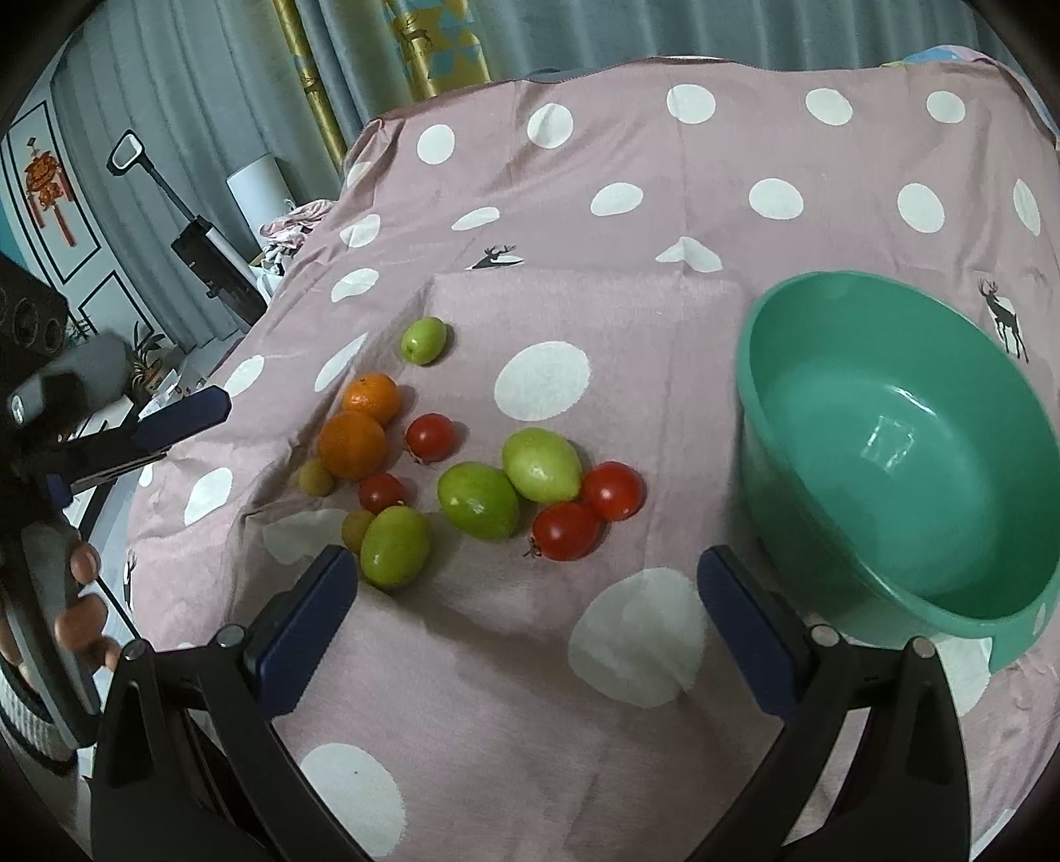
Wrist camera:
**Question:** Check whether the width of the lone small green fruit near <423, 340> is under 2.8 cm.
**Answer:** no

**Question:** What's the camera's distance to the lone small green fruit near <423, 340>? A rough figure will do.
**Answer:** about 31 cm

**Question:** How much is the distance from the lone small green fruit near <423, 340> to the pink dotted cloth near <663, 219>? A rough figure will do.
**Answer:** about 30 cm

**Question:** distance camera the pink dotted cloth near <663, 219>
A rough figure will do.
**Answer:** about 39 cm

